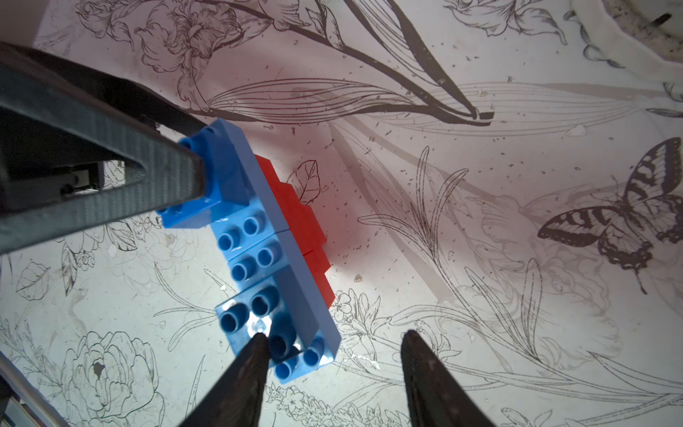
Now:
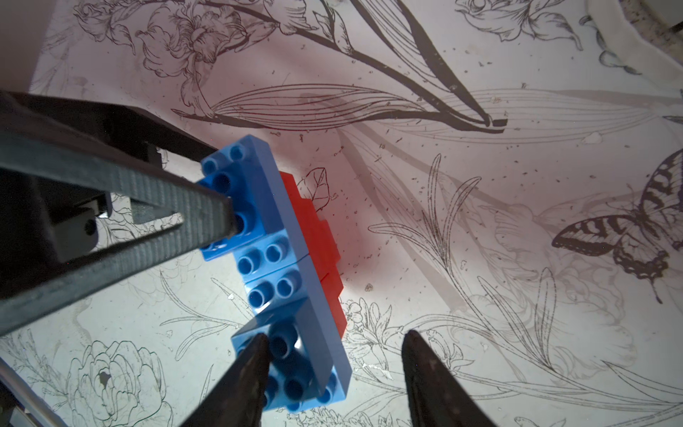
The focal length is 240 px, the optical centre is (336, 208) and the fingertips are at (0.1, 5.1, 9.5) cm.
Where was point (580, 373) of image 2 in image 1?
[566, 363]
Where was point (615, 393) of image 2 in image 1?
[601, 383]
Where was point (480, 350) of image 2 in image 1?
[467, 341]
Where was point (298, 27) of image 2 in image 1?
[292, 23]
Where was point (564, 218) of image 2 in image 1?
[549, 209]
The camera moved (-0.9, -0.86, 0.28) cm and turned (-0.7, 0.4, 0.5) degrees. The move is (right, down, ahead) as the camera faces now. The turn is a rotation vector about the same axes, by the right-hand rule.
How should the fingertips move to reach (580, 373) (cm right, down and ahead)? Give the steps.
Same point in image 1: (566, 363)
Lens distortion: small
Without the rotation = (566, 363) rotated by (0.7, -0.4, -0.5) degrees = (562, 356)
Shift in x = 562 − 580 = -18 px
Pixels from centre = 562 − 336 = 226 px
Depth = (focal length × move right − pixels from centre × move ahead) ÷ shift = (240 × (-0.9) − 226 × 0.28) ÷ (-18) = (-216 − 63.28) ÷ (-18) = -279.28 ÷ (-18) = 15.5 cm
Right of the camera ≈ 15.8 cm
Down from the camera ≈ 9.9 cm
Offset = (right, down, depth) − fingertips = (15.8, 9.9, 15.5) − (0.1, 5.1, 9.5) = (15.7, 4.8, 6.0) cm
Between the fingers? no
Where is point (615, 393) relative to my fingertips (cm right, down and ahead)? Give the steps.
Same point in image 1: (601, 383)
Lens distortion: small
Without the rotation = (601, 383) rotated by (0.7, -0.4, -0.5) degrees = (597, 375)
Shift in x = 597 − 615 = -18 px
Pixels from centre = 597 − 336 = 261 px
Depth = (focal length × move right − pixels from centre × move ahead) ÷ shift = (240 × (-0.9) − 261 × 0.28) ÷ (-18) = (-216 − 73.08) ÷ (-18) = -289.08 ÷ (-18) = 16.1 cm
Right of the camera ≈ 18.8 cm
Down from the camera ≈ 11.6 cm
Offset = (right, down, depth) − fingertips = (18.8, 11.6, 16.1) − (0.1, 5.1, 9.5) = (18.7, 6.5, 6.6) cm
Between the fingers? no
